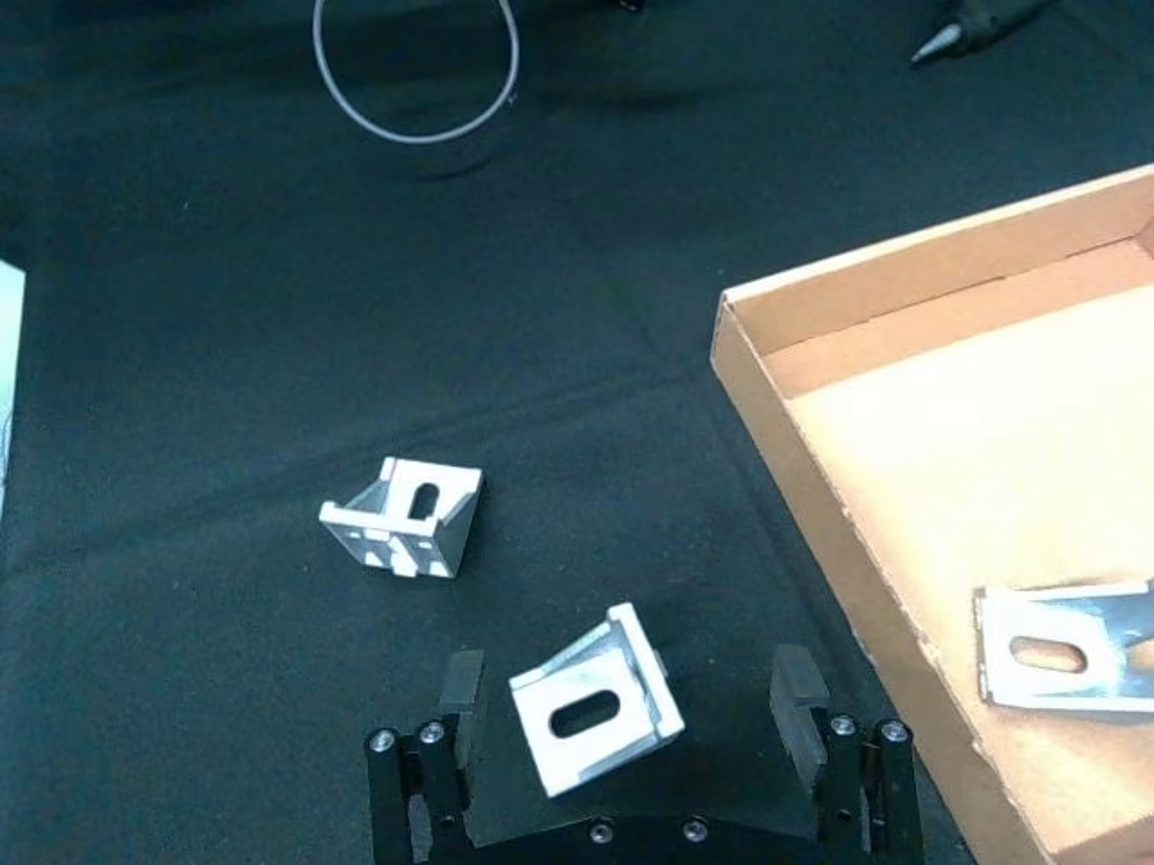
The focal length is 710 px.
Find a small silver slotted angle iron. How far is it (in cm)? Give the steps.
Pixel: (595, 725)
Edges: (564, 649), (622, 765)
Size in pixels = sqrt((622 - 564)**2 + (765 - 649)**2) = 130 px
Actual size ~ 3.6 cm
Distance from the camera = focal length * actual size / size in pixels = 710 * 3.6 / 130 = 19.7 cm
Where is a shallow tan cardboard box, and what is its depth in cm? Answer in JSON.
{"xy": [866, 595], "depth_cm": 20.9}
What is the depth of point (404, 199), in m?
0.329
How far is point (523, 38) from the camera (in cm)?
38.6
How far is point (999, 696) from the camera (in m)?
0.212
